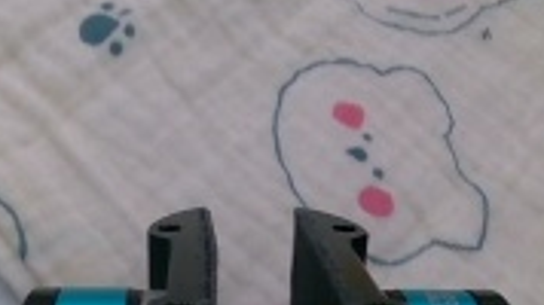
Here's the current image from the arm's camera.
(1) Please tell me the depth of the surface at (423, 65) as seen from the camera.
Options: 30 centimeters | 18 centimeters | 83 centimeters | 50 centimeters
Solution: 18 centimeters
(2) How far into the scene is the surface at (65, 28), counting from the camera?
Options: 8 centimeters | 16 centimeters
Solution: 16 centimeters
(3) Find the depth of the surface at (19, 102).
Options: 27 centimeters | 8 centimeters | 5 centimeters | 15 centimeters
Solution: 15 centimeters
